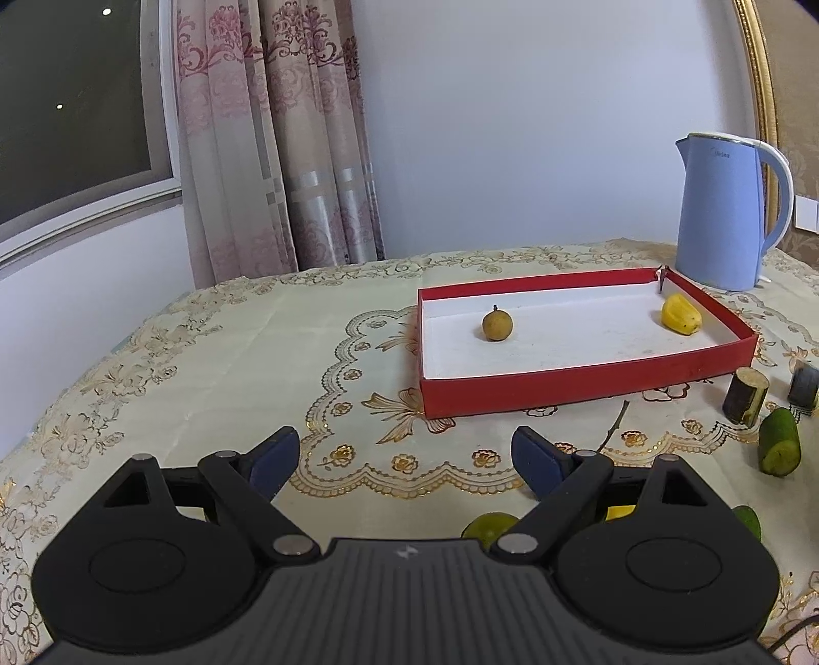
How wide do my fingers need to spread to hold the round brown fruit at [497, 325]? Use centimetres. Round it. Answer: 3 centimetres
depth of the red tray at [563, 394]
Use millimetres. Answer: 262 millimetres
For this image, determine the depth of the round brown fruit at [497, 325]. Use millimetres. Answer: 352 millimetres
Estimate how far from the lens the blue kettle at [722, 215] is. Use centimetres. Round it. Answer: 39 centimetres
